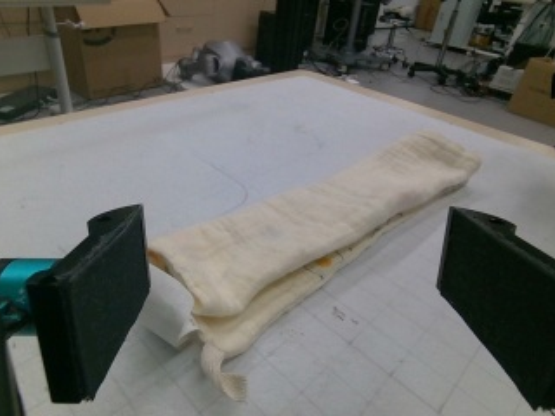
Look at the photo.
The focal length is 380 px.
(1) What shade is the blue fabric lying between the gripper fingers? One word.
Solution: Cream
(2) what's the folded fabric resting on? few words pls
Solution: On the white tabletop
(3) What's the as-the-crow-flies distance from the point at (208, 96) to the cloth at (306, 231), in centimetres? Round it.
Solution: 32 cm.
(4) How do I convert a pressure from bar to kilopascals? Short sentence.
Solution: Multiply the value in bar by 100 to get kilopascals.
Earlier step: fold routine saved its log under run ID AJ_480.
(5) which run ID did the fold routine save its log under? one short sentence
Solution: The fold routine saved its log under run ID AJ_480.
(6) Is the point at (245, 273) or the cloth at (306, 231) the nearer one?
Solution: The point at (245, 273).
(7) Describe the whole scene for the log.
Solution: A cream cloth is folded into a long strip on a white table with faint grid lines, with two black gripper fingers at the left and right edges. Behind the table is a cluttered lab floor with cardboard boxes, cables and equipment stands.
